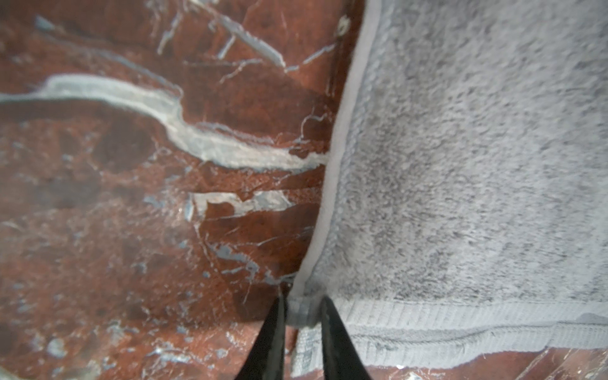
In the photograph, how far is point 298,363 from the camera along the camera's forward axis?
0.349 feet

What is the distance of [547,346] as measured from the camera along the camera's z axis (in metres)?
0.167

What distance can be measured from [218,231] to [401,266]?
79 mm

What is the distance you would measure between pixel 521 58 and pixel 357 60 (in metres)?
0.053

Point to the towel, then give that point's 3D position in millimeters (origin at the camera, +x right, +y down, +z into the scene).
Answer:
(461, 165), at (58, -8, 79)

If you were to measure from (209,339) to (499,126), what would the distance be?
0.139 meters

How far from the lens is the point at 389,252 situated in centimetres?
9.2

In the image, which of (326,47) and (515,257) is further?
(515,257)

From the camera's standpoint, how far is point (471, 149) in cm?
7.6

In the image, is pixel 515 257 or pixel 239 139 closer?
pixel 239 139

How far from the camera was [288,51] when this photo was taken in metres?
0.065

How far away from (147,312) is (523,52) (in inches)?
6.18

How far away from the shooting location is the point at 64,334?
0.261ft

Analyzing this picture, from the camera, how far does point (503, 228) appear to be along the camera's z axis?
0.092 meters

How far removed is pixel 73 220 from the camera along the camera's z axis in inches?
2.66

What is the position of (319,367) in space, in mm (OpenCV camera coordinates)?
(9, 89, 114)

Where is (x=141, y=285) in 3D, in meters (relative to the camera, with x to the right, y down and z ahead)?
(-0.060, 0.034, 0.079)
